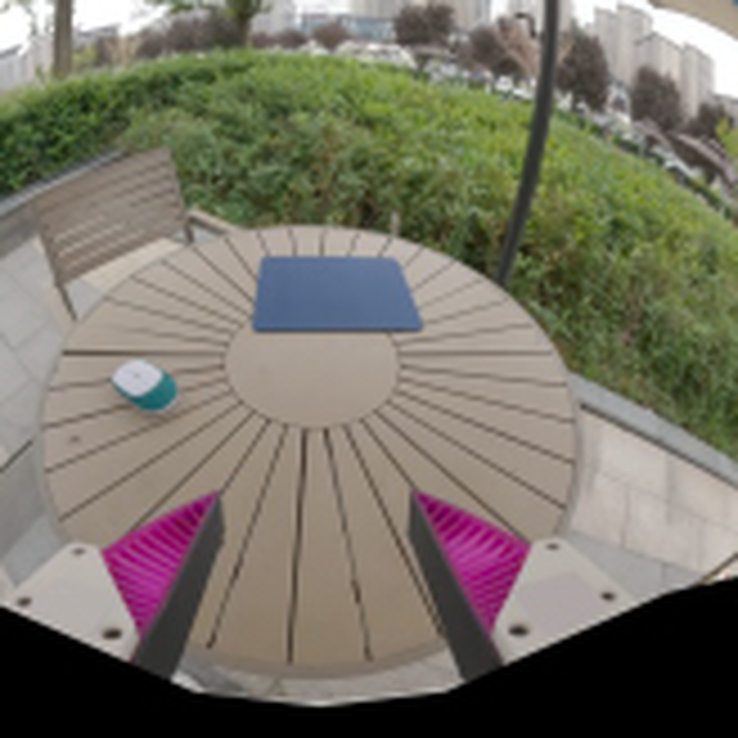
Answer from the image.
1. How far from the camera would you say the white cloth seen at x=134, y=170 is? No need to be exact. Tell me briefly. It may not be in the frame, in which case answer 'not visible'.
not visible
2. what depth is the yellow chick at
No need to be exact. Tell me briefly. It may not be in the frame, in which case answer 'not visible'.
not visible
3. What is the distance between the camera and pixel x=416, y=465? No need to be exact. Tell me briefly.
Pixel x=416, y=465 is at a depth of 43cm.
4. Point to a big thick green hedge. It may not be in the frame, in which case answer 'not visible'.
x=357, y=141
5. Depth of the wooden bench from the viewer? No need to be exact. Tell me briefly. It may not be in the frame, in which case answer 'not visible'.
The wooden bench sits 84cm from the camera.
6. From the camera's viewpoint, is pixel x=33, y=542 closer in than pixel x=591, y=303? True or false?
true
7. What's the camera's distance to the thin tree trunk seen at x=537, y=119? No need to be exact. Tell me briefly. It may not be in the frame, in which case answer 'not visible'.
The thin tree trunk seen at x=537, y=119 is at a depth of 76cm.
